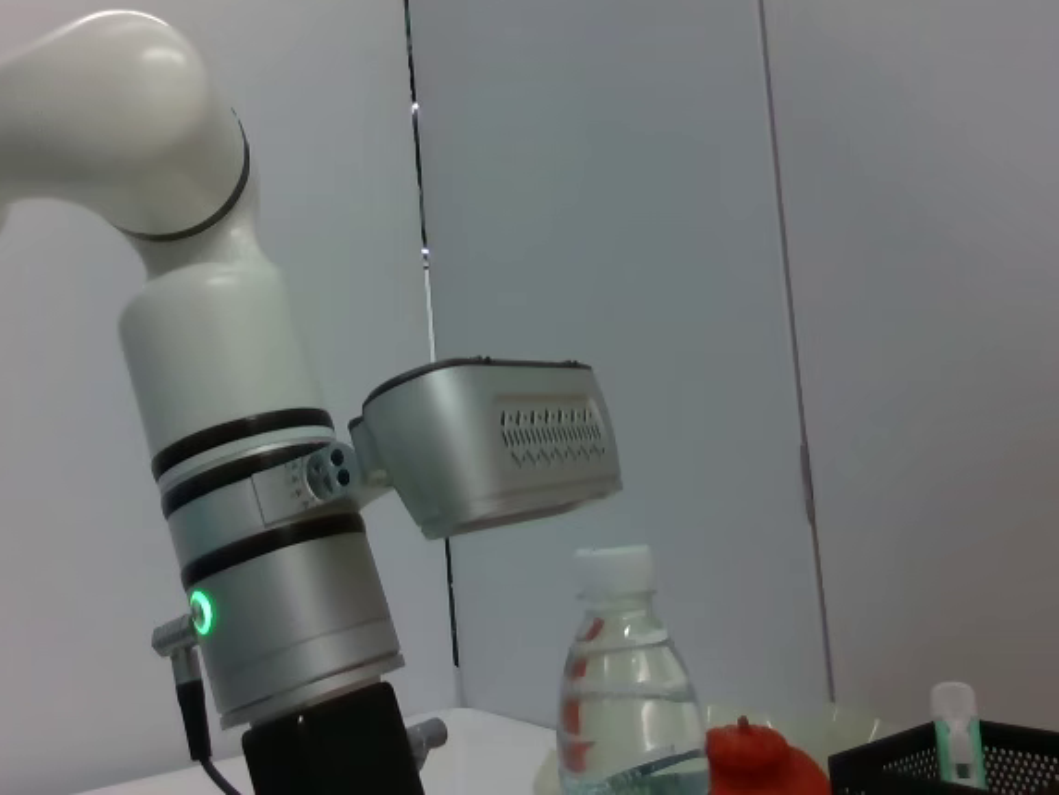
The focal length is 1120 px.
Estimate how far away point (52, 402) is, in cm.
86.4
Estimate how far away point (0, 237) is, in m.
0.856
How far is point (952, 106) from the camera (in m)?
0.611
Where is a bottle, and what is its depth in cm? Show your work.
Position in the image: (629, 720)
Edge pixels: (564, 670), (684, 670)
Size in the image = 684 − 564 = 120 px
Real size ≈ 4.9 cm
Distance from the camera = focal length × real size / size in the image = 1120 × 4.9 / 120 = 45.7 cm
